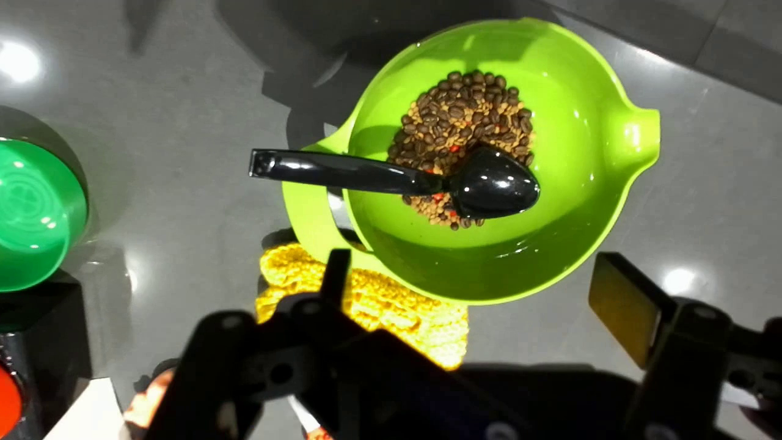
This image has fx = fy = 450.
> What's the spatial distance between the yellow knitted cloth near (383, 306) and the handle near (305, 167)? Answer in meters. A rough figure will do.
0.14
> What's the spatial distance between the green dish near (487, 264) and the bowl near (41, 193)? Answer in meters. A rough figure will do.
0.37
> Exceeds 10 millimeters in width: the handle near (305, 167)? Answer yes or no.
yes
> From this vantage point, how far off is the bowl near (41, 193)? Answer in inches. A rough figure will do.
14
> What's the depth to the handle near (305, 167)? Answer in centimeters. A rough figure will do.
26
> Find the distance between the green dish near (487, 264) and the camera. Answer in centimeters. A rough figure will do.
38
